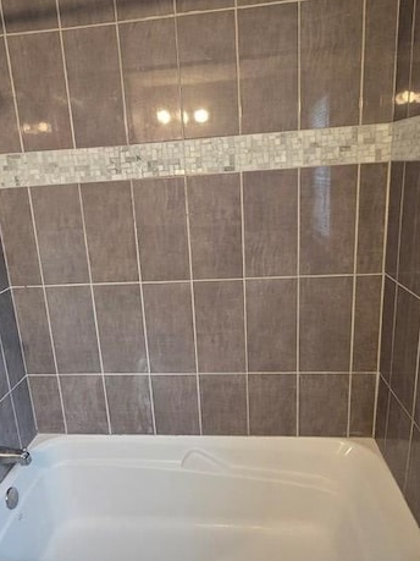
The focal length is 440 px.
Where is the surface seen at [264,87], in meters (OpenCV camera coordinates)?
(0.18, -0.65, 1.48)

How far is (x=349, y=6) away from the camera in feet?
4.64

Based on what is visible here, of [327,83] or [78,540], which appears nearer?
[327,83]

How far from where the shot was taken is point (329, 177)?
1.55m

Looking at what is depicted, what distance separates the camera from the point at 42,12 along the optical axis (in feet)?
4.84

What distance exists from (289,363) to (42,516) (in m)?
1.15

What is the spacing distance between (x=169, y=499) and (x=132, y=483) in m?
0.16

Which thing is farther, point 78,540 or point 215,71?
point 78,540

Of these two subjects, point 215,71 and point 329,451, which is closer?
point 215,71

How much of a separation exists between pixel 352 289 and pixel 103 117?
43.1 inches

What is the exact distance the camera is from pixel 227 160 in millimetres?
1545

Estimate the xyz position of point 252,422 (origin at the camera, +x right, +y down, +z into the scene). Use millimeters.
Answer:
(165, 575, 1798)

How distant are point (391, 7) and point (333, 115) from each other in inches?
13.9

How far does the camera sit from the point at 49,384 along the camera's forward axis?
1816mm

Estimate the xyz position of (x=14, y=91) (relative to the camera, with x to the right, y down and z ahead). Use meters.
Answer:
(-0.71, -0.69, 1.54)

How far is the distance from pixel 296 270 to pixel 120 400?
0.89 metres

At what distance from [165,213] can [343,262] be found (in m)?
0.67

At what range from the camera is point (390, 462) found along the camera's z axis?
1.60 metres

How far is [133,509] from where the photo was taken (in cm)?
183

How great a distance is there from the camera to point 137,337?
1735 millimetres

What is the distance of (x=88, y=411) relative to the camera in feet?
6.03
